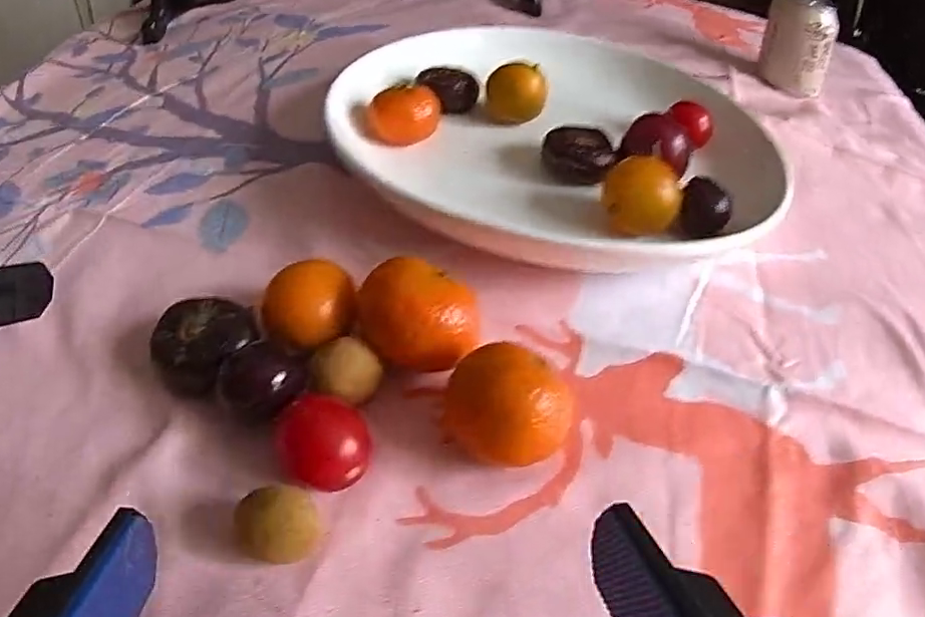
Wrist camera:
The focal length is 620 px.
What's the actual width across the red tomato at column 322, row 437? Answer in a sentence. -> From the image, the width of the red tomato at column 322, row 437 is estimated at 3.0 cm.
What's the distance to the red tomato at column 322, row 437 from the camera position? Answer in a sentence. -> The red tomato at column 322, row 437 appears at a camera distance of 18.4 cm.
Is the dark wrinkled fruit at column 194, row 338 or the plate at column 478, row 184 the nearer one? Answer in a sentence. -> Weighing the dark wrinkled fruit at column 194, row 338 against the plate at column 478, row 184 for camera distance, the nearer is the dark wrinkled fruit.
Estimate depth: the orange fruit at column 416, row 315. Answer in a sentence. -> The camera is separated from the orange fruit at column 416, row 315 by 20.5 cm.
